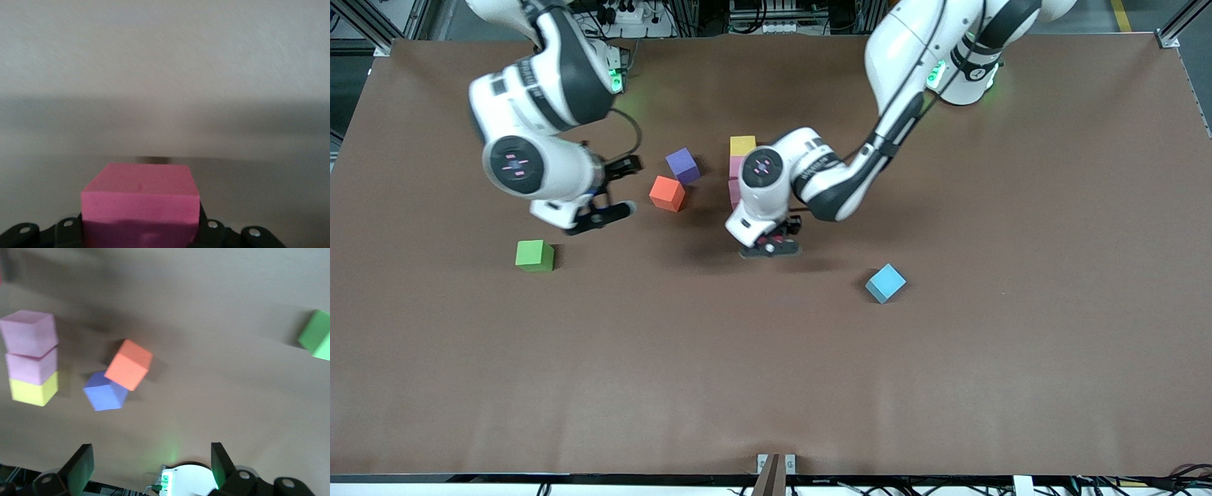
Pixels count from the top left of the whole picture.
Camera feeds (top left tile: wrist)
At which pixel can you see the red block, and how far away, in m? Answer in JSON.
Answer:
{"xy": [140, 206], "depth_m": 0.111}

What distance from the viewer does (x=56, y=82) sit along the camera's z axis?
0.614 feet

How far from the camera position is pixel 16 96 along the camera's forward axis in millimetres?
189

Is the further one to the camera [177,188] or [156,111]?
[156,111]

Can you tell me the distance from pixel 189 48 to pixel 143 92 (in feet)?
0.171

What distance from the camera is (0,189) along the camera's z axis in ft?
0.677

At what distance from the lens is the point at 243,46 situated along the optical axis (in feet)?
0.592

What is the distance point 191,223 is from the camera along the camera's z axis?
0.366 feet

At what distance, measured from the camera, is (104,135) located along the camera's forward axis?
0.196 m

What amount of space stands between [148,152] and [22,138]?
11.4cm

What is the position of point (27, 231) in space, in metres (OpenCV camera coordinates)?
(-0.065, 0.051, 0.102)

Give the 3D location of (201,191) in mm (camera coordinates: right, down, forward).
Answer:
(33, 62, 205)

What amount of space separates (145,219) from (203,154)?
0.099 m

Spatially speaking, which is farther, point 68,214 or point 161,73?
point 68,214

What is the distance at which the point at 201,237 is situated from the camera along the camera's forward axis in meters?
0.101

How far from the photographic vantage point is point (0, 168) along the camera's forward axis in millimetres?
202

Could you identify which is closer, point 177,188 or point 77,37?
point 177,188

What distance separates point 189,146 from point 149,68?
7.5cm
